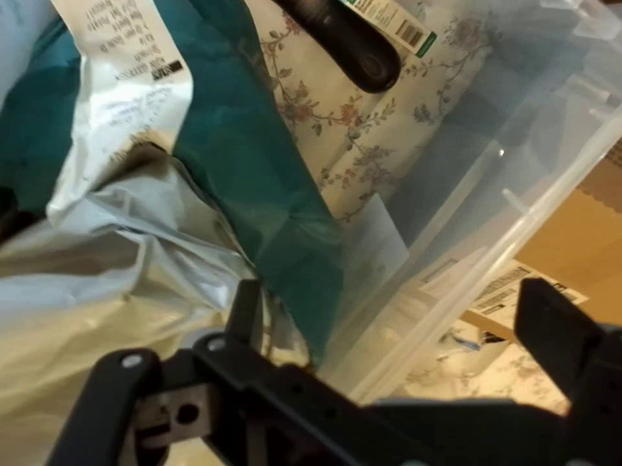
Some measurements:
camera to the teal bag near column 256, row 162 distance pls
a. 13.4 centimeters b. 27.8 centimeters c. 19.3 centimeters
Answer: b
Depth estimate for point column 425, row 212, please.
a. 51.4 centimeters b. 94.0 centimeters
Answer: a
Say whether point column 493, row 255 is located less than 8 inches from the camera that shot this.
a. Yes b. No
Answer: b
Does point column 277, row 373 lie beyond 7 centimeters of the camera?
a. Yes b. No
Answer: a
